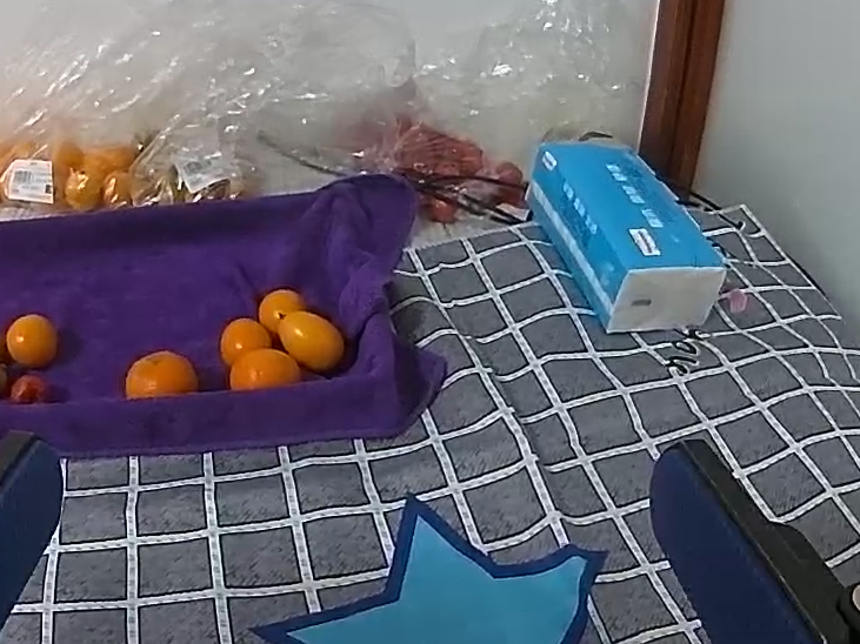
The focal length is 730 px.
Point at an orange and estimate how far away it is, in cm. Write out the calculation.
Pixel: (314, 342)
Endpoints: (285, 313), (337, 365)
Size in pixels = √((337 - 285)² + (365 - 313)²) = 74 px
Physical size ≈ 4.3 cm
Depth = focal length · physical size / size in pixels = 730 · 4.3 / 74 = 42.4 cm
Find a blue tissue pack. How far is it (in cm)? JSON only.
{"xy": [627, 241], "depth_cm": 44.8}
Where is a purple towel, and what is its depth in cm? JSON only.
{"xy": [131, 283], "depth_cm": 51.5}
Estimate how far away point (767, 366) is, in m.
0.422
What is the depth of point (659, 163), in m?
0.768
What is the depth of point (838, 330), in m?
0.476
